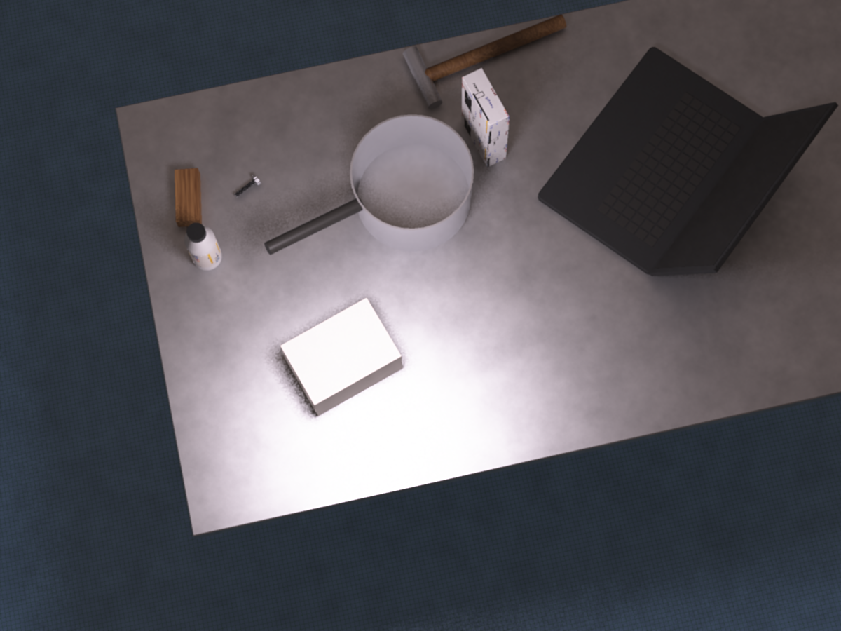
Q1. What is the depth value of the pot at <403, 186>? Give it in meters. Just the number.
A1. 2.76

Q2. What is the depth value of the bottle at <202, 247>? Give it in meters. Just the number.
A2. 2.64

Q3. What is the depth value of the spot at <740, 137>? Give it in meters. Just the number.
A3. 2.76

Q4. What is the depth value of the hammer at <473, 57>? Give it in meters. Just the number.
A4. 2.80

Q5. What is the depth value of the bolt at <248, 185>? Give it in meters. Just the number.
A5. 2.76

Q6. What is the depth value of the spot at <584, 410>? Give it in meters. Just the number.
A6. 2.65

